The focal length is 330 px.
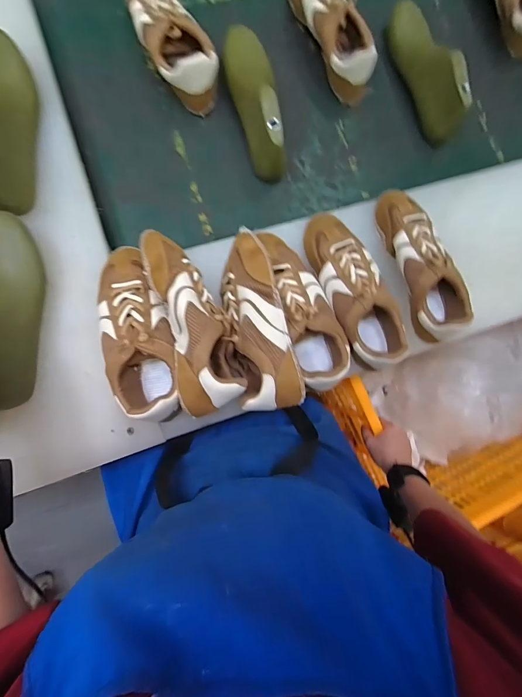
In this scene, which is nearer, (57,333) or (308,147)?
(57,333)

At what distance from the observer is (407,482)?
1.642 feet

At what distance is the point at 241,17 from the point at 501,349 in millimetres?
785

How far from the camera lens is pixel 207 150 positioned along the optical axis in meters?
0.533

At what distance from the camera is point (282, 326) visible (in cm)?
39.9

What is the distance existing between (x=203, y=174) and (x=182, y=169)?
0.109ft

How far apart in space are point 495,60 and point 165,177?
26.82 inches

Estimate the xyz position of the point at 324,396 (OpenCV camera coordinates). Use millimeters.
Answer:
(166, 126, 867)

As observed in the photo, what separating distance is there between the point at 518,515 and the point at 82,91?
1.523m

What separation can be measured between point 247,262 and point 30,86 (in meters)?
0.375

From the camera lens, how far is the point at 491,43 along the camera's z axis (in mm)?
638

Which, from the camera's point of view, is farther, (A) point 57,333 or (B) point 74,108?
(B) point 74,108

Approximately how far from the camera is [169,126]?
0.527 meters

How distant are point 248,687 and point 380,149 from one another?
2.283 ft

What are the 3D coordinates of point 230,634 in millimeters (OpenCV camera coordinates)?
(-15, 146, 170)

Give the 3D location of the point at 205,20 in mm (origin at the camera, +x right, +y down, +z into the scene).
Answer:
(-91, -542, 548)

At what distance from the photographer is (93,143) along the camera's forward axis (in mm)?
509

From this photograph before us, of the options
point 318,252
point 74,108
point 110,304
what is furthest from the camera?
point 74,108

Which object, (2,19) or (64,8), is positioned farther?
(2,19)

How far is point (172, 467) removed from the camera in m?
0.439

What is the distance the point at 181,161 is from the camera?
1.725ft

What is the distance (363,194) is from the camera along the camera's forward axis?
548 millimetres

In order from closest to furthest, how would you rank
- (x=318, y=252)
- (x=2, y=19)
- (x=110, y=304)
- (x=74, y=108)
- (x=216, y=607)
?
(x=216, y=607) < (x=110, y=304) < (x=318, y=252) < (x=74, y=108) < (x=2, y=19)
